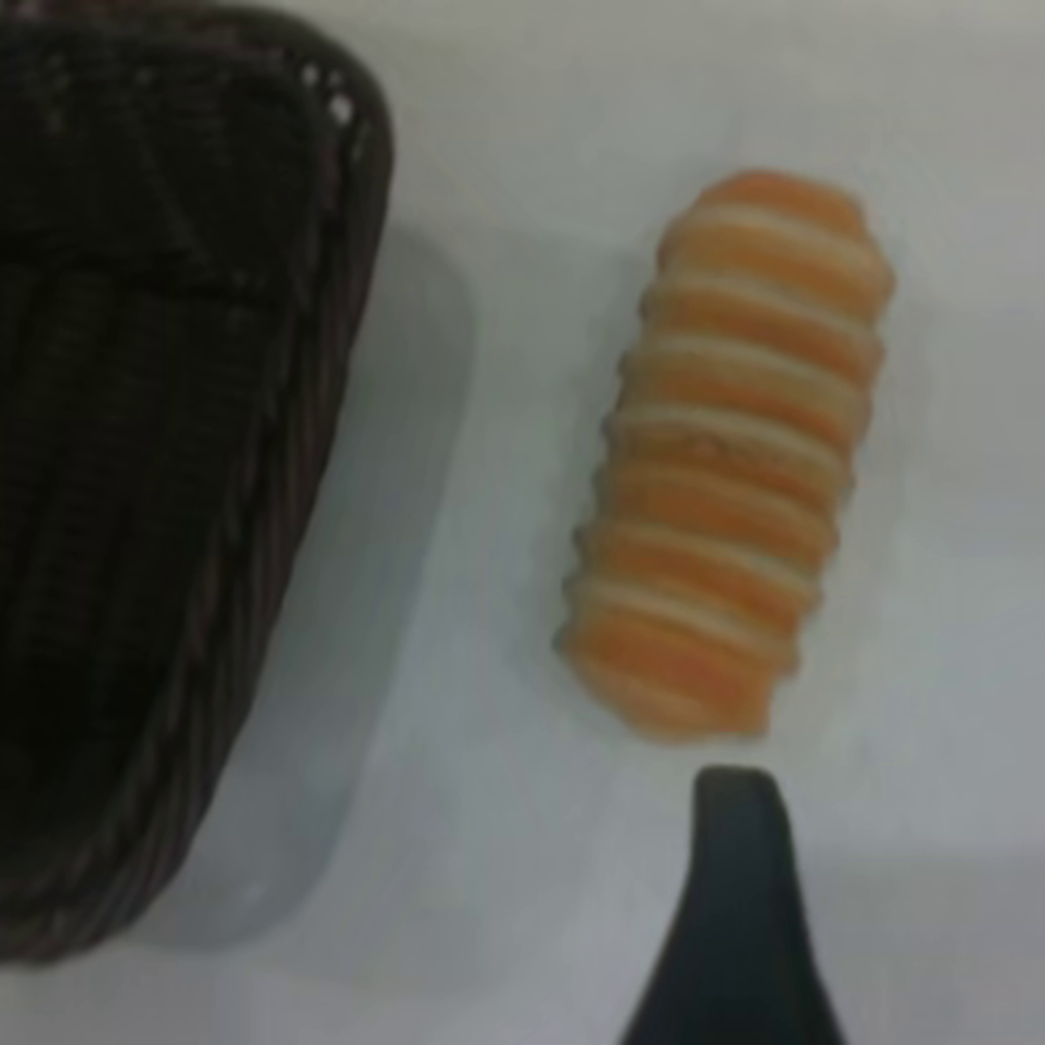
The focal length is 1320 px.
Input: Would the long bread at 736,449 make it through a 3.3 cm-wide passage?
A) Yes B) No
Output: B)
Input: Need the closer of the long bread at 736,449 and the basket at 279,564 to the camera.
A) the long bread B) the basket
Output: B)
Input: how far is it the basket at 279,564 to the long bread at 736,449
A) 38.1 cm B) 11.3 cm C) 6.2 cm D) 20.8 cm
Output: B)
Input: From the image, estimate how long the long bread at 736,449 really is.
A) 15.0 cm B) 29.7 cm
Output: A)
